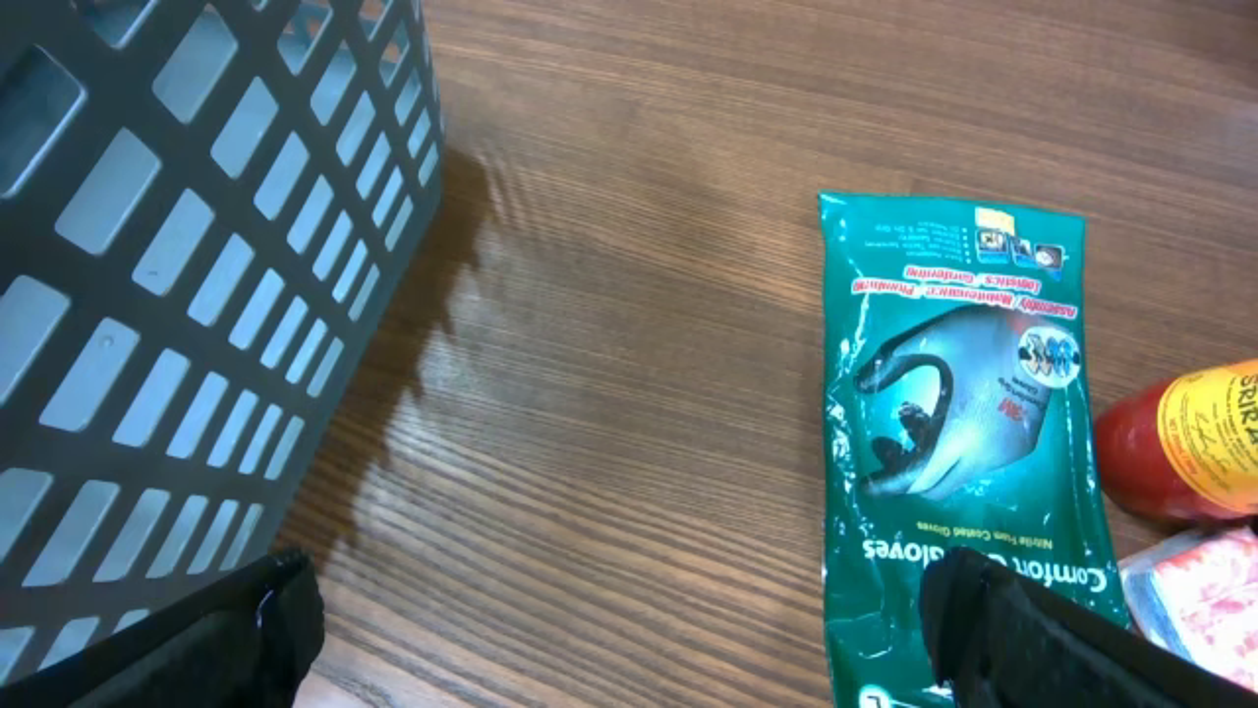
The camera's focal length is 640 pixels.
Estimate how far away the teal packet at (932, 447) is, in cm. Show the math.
Physical size ≈ 12.4 cm
Opposite edges: (828, 451), (1091, 443)
Size in pixels = √((1091 - 828)² + (451 - 443)²) = 263 px
Distance from the camera = focal length × physical size / size in pixels = 640 × 12.4 / 263 = 30.2 cm
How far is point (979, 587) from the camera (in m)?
0.086
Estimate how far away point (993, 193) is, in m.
0.360
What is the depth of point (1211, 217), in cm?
35.6
